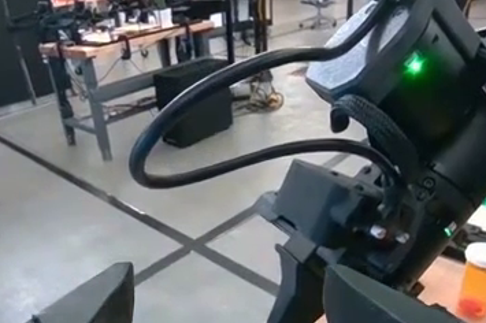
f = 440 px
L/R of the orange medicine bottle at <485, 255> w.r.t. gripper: right
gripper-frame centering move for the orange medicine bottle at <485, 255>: right: 0.219 m, down: 0.099 m
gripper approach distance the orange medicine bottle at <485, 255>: 0.221 m
